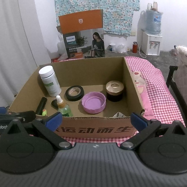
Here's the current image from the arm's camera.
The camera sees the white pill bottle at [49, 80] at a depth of 327 millimetres.
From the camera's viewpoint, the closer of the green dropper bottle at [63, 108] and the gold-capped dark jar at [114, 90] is the green dropper bottle.
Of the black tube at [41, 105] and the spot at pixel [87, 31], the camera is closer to the black tube at [41, 105].
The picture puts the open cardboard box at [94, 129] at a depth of 214 millimetres.
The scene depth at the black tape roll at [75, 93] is 371 millimetres.
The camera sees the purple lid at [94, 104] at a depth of 322 millimetres.
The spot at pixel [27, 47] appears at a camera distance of 1156 millimetres.
